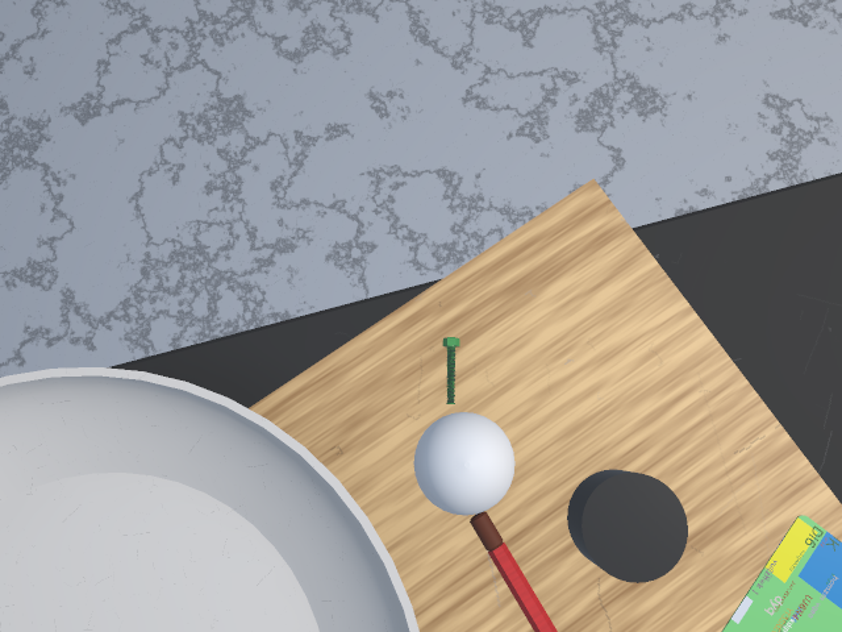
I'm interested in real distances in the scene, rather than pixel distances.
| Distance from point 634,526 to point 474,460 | 6.8 centimeters |
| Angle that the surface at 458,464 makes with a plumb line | 81 deg |
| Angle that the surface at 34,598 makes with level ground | 0 deg |
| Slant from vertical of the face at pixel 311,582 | 63 deg |
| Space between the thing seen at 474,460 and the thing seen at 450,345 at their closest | 0.9 centimeters |
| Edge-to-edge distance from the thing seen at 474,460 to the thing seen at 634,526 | 2.9 centimeters |
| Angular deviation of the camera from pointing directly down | 10 deg |
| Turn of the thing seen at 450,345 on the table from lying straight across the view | 89 deg |
